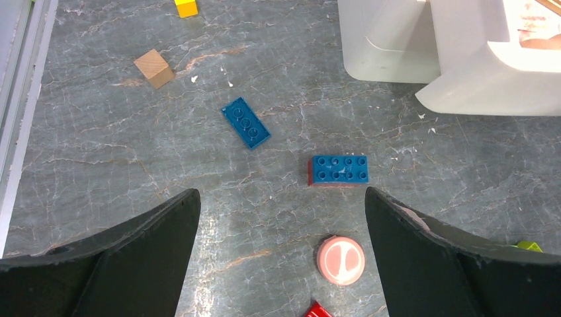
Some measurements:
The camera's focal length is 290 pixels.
- width (the blue brick seen at 254,133): 31 millimeters.
- length estimate for the blue brick seen at 254,133: 63 millimeters.
- estimated width of the round pink disc: 55 millimeters.
- measured depth of the blue brick seen at 254,133: 359 millimeters.
- the round pink disc depth: 331 millimeters.
